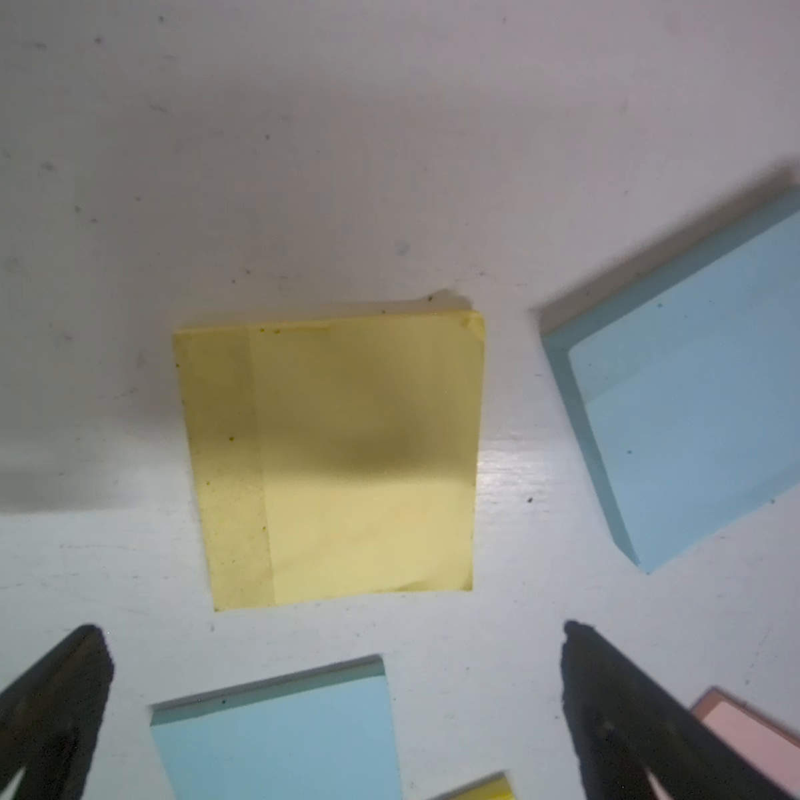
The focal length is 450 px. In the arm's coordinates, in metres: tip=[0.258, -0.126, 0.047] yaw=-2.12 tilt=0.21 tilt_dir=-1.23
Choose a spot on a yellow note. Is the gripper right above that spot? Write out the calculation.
Yellow note: at (334, 457)
Spot straight below the gripper: (328, 540)
Gap right in the image ≈ 0.002 m
Gap up in the image ≈ 0.024 m
Image right, in the arm's axes = (cos(yaw), sin(yaw)) = (cos(-2.12), sin(-2.12)) = (-0.522, -0.853)
Image up, in the arm's axes = (-sin(yaw), cos(yaw)) = (0.853, -0.522)
Move = gap right × image right + gap up × image up = 0.002 × (-0.522, -0.853) + 0.024 × (0.853, -0.522) = (0.019, -0.014) m
Target = tip + move = (0.258, -0.126) + (0.019, -0.014) = (0.277, -0.140) m
Length of the move = √(0.019² + (-0.014)²) = 0.024 m
Lined up (within 0.02 m)? 0.024 ≥ 0.02, so no
